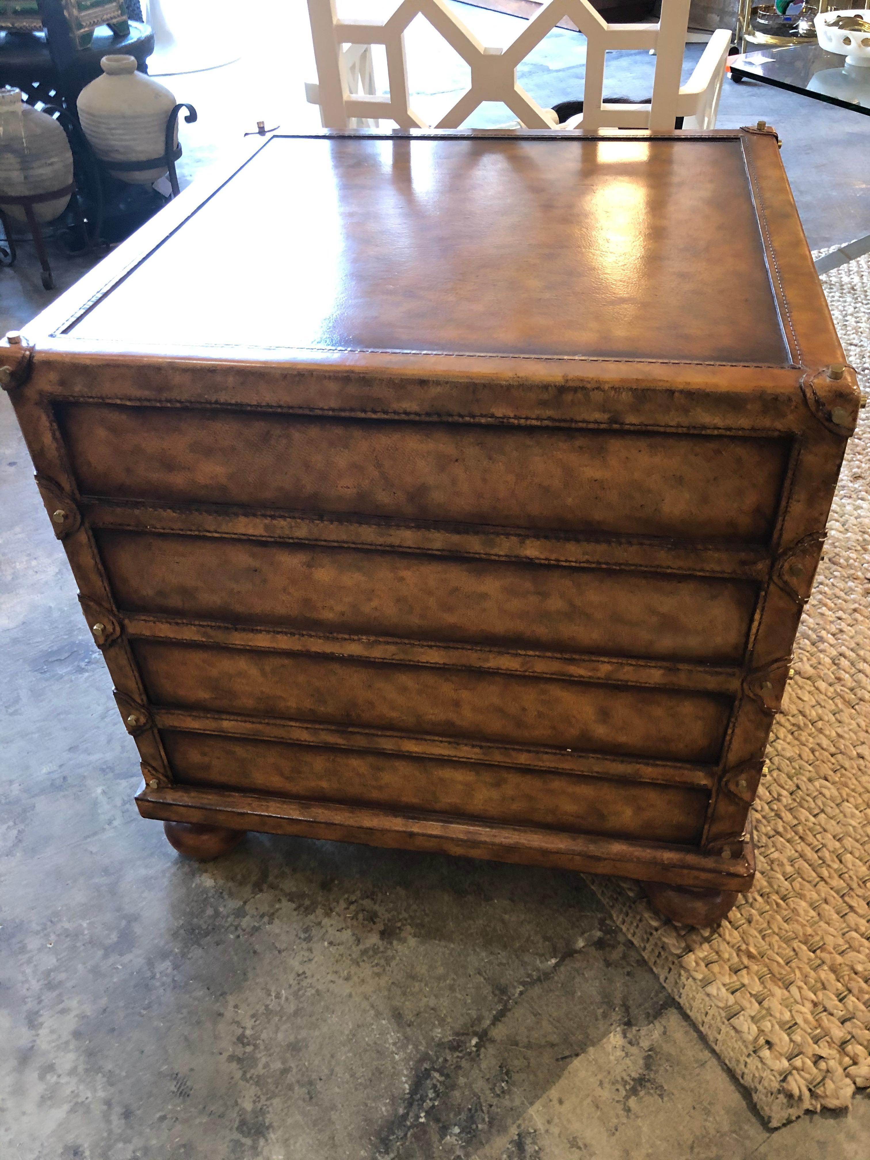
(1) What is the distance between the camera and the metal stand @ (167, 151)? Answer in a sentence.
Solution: Its depth is about 2.98 metres.
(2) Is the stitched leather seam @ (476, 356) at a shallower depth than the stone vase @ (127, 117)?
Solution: Yes
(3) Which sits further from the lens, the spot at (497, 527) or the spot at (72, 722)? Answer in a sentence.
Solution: That's the spot at (72, 722).
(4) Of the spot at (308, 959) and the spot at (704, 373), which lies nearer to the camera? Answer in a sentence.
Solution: Pretty sure it's the spot at (704, 373).
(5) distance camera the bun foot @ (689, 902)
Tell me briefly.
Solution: About 1.41 metres from the camera.
